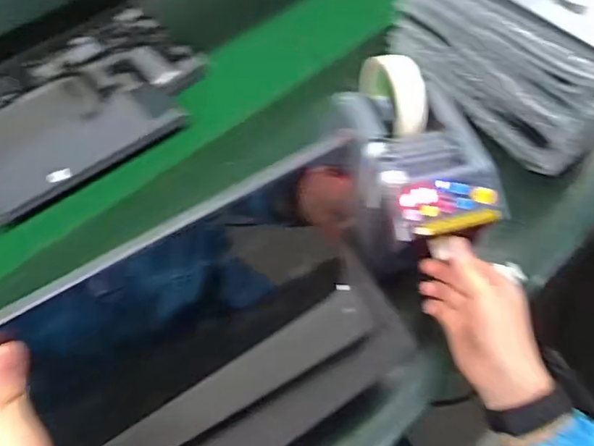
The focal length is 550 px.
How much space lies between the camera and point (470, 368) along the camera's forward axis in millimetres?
484

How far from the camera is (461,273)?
49.7 cm

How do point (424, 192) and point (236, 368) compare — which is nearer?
point (236, 368)

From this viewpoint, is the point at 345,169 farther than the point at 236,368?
Yes

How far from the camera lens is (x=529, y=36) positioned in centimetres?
57.3

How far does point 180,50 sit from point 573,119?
49.3cm

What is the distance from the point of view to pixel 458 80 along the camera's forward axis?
2.276ft

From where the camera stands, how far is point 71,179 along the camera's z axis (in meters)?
0.630

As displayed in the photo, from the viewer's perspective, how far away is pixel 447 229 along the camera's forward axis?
489mm

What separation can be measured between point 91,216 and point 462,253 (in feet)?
1.330

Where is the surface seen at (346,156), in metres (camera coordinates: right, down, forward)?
(0.049, -0.066, 0.545)

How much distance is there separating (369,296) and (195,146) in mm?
313

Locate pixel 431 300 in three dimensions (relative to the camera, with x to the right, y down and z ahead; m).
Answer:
(0.127, 0.073, 0.520)

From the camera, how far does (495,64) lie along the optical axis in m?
0.632

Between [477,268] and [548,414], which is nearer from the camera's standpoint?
[548,414]

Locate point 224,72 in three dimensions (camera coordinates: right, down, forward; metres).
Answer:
(-0.107, -0.224, 0.819)

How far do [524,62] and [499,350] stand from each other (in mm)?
320

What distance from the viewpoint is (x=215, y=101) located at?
2.668 ft

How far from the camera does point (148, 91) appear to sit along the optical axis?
0.703 m

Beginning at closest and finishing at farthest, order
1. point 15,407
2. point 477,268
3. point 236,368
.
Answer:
point 15,407
point 236,368
point 477,268

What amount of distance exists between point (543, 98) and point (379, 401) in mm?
375

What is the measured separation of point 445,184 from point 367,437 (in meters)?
0.248

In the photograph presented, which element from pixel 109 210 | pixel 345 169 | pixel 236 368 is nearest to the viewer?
pixel 236 368
